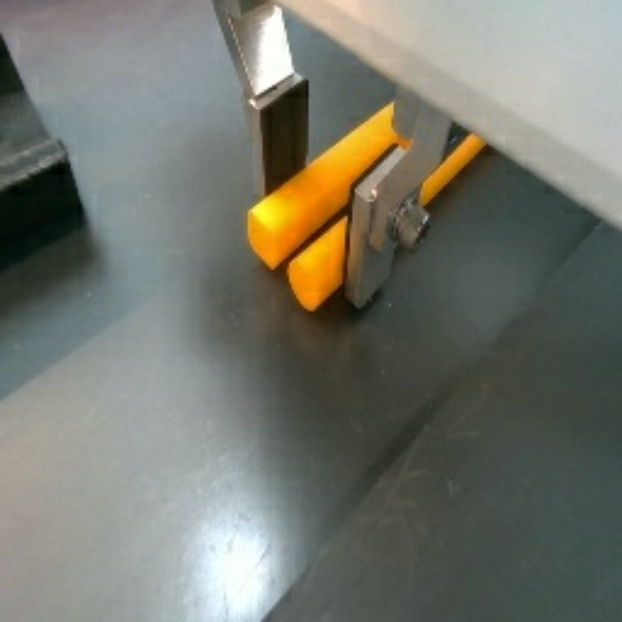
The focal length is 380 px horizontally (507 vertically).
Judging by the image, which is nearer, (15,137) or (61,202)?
(61,202)

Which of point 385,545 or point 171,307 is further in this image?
point 171,307

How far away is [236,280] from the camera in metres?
0.148

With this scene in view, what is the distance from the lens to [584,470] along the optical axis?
78mm

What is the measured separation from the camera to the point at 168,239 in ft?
0.514

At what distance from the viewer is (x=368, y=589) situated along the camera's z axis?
0.266ft

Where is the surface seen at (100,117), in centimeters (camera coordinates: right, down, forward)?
(-10.5, -7.5, 19.4)

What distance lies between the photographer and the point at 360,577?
0.275ft

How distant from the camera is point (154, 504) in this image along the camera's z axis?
0.109m

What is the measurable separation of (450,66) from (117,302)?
0.125 meters

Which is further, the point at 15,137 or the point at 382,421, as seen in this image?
the point at 15,137

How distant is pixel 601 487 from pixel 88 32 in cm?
29.6

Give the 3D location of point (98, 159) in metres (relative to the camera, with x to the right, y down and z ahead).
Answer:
(-0.098, -0.054, 0.179)

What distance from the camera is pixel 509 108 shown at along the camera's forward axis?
6.3cm

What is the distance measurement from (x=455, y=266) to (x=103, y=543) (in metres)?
0.142

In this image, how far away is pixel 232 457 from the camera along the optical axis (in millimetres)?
116

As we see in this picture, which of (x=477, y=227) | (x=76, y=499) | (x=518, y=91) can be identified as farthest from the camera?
(x=477, y=227)

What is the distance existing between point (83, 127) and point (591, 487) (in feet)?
0.739

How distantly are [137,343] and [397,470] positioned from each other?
0.304 ft

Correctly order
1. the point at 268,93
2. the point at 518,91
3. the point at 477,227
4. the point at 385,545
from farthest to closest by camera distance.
1. the point at 477,227
2. the point at 268,93
3. the point at 385,545
4. the point at 518,91

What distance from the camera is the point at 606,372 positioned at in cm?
9.4

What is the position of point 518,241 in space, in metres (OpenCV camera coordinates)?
(0.093, -0.022, 0.163)

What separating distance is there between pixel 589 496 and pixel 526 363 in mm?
42
